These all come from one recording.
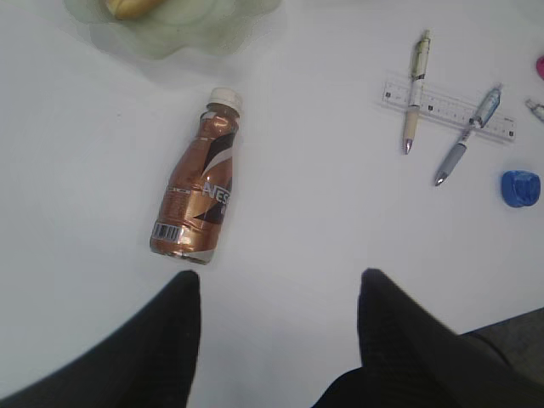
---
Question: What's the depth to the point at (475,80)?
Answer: 48.8 cm.

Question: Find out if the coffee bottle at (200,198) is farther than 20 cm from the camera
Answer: Yes.

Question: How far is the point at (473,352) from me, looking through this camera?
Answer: 7.8 cm.

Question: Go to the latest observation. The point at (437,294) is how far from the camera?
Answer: 44.1 cm.

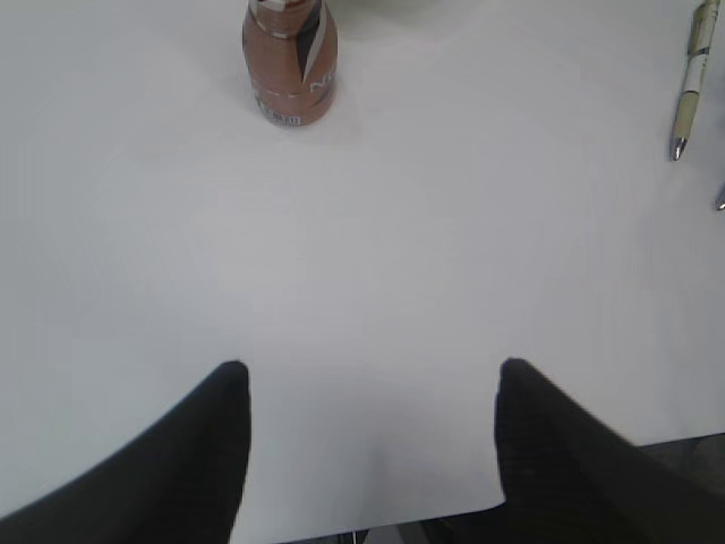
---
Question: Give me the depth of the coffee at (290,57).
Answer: 31.1 cm.

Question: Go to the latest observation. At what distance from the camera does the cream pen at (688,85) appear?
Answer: 43.0 cm.

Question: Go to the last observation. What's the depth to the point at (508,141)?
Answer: 41.2 cm.

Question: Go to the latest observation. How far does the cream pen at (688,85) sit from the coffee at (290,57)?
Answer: 31.3 cm.

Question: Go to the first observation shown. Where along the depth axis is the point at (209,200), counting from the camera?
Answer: 36.4 cm.

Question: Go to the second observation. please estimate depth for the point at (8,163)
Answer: 37.6 cm.

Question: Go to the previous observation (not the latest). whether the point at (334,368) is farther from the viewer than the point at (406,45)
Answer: No.

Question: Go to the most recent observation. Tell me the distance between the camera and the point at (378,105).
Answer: 40.8 cm.

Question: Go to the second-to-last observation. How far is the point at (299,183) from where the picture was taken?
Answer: 43.7 cm.

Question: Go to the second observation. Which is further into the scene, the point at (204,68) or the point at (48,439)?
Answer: The point at (204,68).

